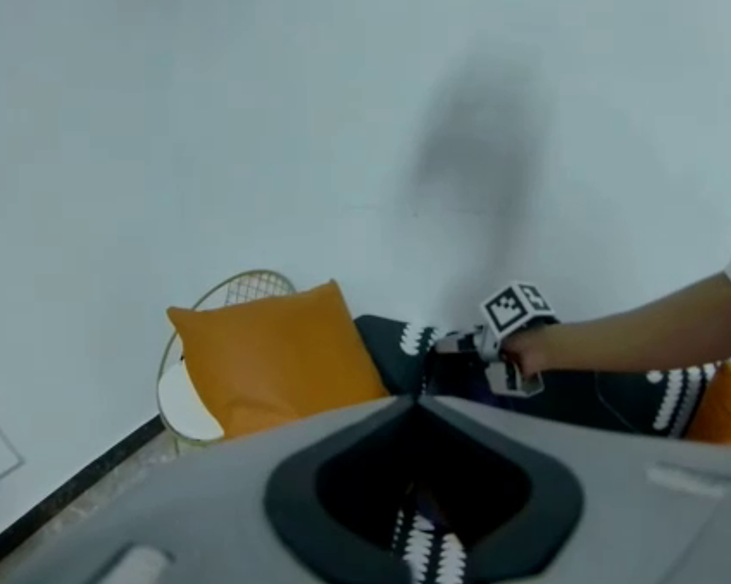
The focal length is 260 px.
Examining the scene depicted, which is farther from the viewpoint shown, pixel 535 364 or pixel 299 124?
pixel 299 124

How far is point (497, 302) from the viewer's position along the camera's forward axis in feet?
1.163

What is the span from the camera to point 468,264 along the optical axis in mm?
514

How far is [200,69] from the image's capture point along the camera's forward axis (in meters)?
0.716

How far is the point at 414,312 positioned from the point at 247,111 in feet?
2.611

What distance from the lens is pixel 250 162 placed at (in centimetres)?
72.5

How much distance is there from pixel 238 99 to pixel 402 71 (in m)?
0.559

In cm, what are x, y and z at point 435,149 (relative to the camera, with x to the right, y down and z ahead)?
(14.5, -30.9, 49.7)

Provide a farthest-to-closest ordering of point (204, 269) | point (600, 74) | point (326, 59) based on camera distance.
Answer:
point (204, 269), point (326, 59), point (600, 74)

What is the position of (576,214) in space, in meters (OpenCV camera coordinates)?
(0.420, -0.153, 0.406)

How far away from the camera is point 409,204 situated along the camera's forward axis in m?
0.545

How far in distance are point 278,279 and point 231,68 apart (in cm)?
74.9

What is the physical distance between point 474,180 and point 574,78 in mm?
318

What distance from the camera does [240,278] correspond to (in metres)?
0.819

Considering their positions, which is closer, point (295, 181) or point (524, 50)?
point (524, 50)

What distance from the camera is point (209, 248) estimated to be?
862mm

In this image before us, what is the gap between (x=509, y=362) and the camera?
1.106 ft

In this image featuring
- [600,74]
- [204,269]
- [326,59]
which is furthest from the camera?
[204,269]

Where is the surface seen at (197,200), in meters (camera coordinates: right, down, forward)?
(-0.621, -0.322, 0.850)

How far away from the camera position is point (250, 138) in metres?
0.708

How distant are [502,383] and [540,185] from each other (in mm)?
391

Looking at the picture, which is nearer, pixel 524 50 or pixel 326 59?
pixel 524 50

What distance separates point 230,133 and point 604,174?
103.0cm
